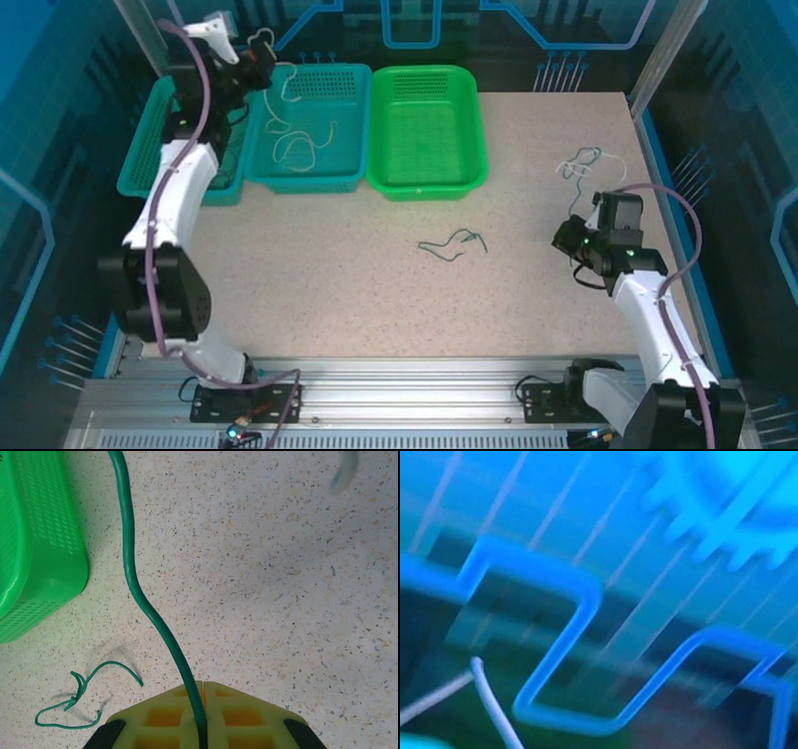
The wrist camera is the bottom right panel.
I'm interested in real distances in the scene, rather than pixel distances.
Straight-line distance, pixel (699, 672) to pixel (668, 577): 13 cm.
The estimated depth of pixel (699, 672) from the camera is 52 cm.
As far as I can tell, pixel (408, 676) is 40 cm from the camera.
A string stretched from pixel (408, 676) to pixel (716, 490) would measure 27 cm.
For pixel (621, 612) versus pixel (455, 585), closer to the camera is pixel (455, 585).
